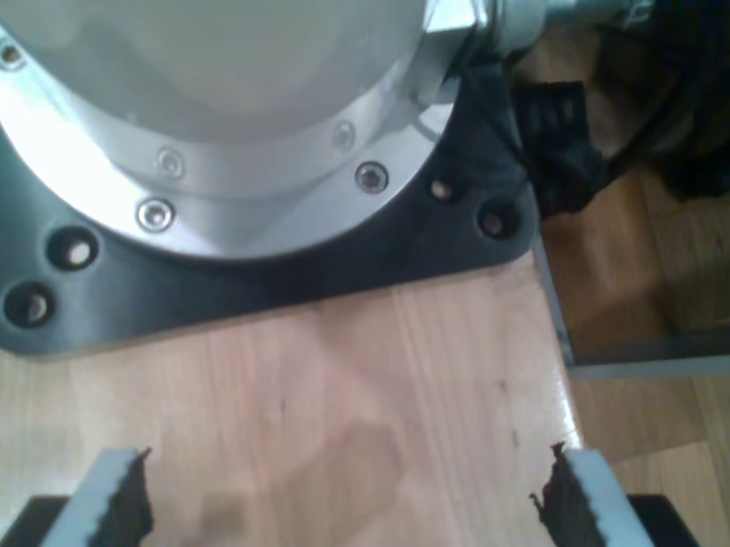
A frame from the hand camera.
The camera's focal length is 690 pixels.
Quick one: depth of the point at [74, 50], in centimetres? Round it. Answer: approx. 8 centimetres
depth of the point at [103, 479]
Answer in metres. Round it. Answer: approx. 0.11 metres
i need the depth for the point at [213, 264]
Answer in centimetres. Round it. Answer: approx. 16 centimetres
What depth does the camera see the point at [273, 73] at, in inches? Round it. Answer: approx. 3 inches
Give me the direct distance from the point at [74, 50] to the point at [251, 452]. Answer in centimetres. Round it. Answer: approx. 12 centimetres
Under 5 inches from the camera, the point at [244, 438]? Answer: no
